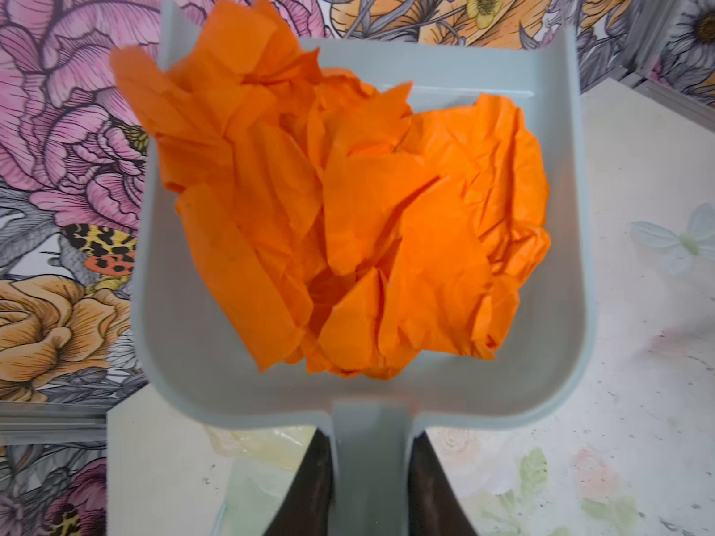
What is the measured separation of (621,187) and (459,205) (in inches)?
20.72

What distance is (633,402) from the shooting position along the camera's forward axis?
0.347 metres

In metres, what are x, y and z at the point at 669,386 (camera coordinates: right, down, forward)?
(0.367, 0.130, 0.341)

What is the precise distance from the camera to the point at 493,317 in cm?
9.4

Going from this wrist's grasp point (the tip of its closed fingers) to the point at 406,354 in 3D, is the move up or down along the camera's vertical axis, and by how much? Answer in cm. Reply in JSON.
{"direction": "up", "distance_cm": 2.3}

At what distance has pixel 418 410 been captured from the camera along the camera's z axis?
79 millimetres

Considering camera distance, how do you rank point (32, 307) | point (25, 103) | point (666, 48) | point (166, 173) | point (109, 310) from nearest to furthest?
1. point (166, 173)
2. point (25, 103)
3. point (32, 307)
4. point (109, 310)
5. point (666, 48)

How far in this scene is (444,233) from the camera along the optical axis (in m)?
0.092

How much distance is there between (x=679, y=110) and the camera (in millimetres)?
475

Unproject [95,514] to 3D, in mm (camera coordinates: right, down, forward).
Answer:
(-436, 386, 538)

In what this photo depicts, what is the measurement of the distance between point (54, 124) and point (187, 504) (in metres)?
0.490

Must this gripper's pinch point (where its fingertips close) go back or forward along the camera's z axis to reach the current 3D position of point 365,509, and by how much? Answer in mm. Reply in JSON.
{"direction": "back", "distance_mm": 19}

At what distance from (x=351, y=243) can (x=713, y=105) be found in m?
0.785

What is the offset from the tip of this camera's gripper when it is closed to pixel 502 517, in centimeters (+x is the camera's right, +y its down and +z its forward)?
(16.4, 22.0, 25.2)

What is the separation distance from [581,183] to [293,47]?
10.5 cm

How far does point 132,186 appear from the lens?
0.333m

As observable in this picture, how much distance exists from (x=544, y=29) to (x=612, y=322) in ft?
1.306

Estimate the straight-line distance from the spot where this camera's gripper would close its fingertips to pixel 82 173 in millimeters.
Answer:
371

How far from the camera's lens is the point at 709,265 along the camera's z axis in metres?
0.372

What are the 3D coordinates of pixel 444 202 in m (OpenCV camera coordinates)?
(0.027, -0.019, 0.092)

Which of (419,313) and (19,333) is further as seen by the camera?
(19,333)

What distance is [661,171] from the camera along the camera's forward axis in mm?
436

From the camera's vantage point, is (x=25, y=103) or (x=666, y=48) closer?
(x=25, y=103)

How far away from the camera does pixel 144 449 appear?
0.533 metres

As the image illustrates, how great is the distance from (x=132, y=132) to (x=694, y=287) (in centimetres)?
67.1

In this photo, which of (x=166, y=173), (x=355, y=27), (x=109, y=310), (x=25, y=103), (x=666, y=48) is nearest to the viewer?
(x=166, y=173)

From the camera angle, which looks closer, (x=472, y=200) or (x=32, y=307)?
(x=472, y=200)
